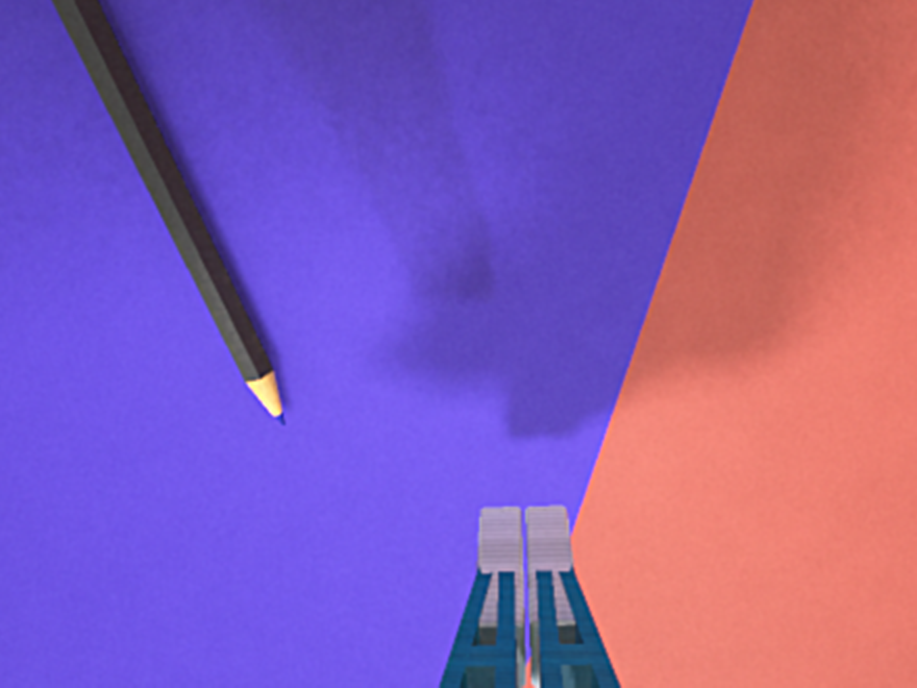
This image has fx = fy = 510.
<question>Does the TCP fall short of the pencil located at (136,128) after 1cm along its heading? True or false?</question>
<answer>true</answer>
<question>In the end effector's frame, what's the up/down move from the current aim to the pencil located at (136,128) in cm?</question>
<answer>You need 9.5cm up.</answer>
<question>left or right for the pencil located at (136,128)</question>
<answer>From what I can see, left.</answer>
